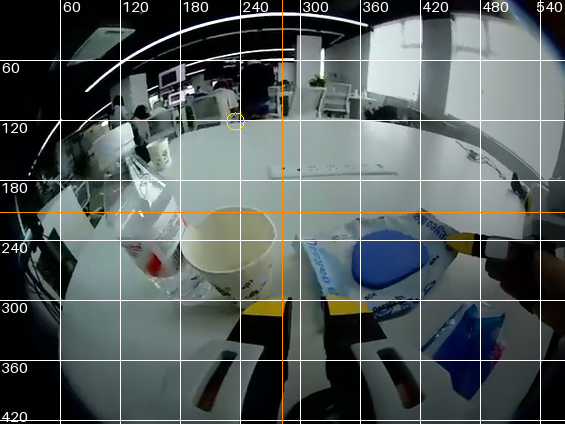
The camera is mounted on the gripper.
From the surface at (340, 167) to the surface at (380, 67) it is 393.3 cm.
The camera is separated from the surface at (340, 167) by 39.6 cm.
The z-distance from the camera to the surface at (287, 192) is 31.9 cm.
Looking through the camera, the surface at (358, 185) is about 34.0 cm away.
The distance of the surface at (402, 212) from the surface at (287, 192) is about 20.0 cm.
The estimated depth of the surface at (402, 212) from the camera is 28.1 cm.
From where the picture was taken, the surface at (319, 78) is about 274.7 cm away.
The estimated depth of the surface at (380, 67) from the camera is 258.0 cm.
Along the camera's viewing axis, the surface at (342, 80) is 366.2 cm out.
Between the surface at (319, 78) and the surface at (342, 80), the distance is 143.1 cm.
